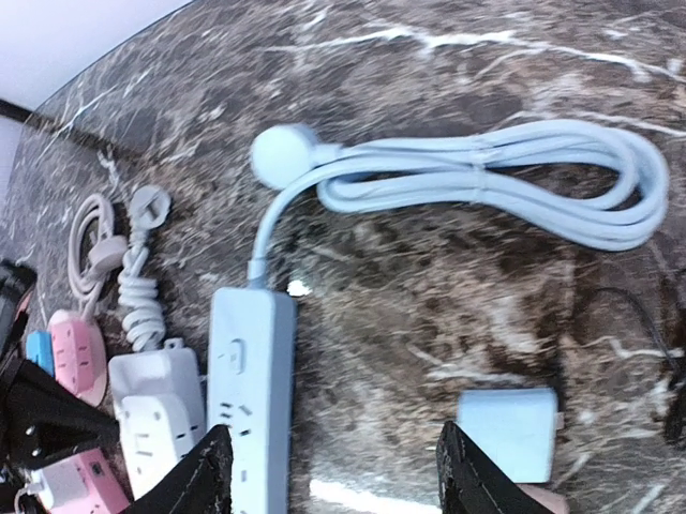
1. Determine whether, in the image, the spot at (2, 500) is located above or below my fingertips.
below
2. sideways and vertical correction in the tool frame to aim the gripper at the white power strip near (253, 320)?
4.3 cm to the left / 2.5 cm down
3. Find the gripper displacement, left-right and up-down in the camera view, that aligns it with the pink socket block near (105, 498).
21.1 cm to the left / 21.8 cm down
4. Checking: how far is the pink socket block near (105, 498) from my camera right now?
around 24.3 cm
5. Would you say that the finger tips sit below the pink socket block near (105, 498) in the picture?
no
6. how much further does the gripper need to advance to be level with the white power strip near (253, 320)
around 9.5 cm
